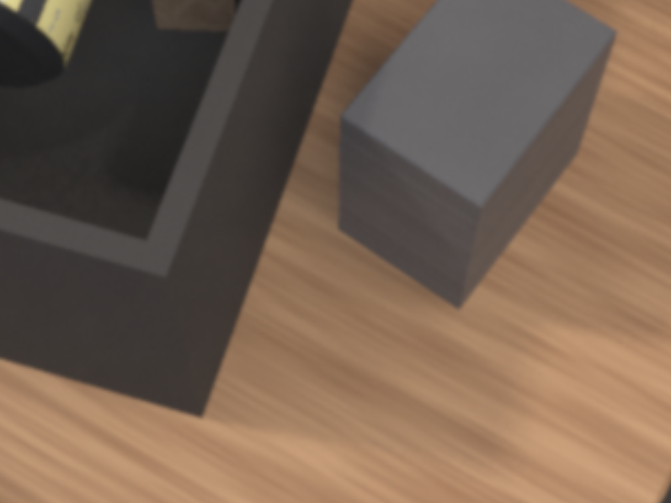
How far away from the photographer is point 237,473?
0.490 metres

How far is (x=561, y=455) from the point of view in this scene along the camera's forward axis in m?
0.493

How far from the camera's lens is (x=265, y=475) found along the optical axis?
1.607ft

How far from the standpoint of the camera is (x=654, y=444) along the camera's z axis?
1.623 feet

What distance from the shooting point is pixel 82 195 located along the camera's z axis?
529 millimetres

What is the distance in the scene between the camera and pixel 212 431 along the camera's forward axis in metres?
0.496

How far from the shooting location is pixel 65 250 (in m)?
0.393
